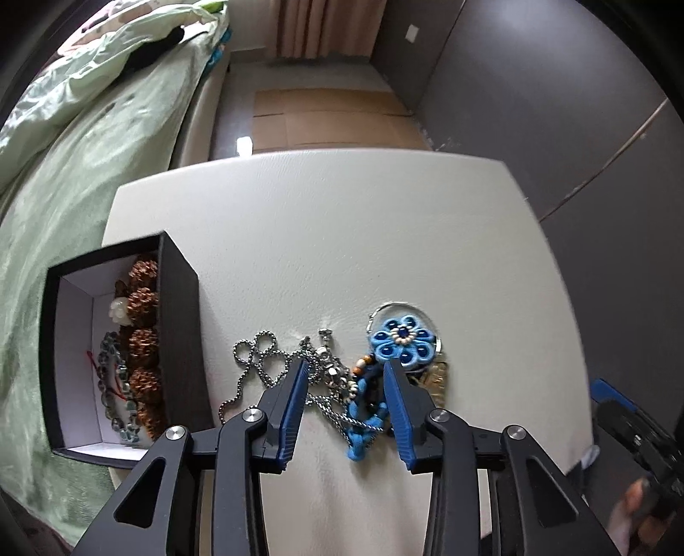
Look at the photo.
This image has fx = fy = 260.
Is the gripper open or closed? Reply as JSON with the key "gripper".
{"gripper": "open"}
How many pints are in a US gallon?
Eight pints
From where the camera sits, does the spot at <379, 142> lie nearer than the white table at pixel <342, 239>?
no
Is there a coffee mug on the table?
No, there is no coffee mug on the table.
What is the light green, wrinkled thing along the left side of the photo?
A bed covering
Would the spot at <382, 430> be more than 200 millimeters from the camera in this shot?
no
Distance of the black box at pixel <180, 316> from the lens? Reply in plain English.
Measured from the camera, the black box at pixel <180, 316> is 118 millimeters away.
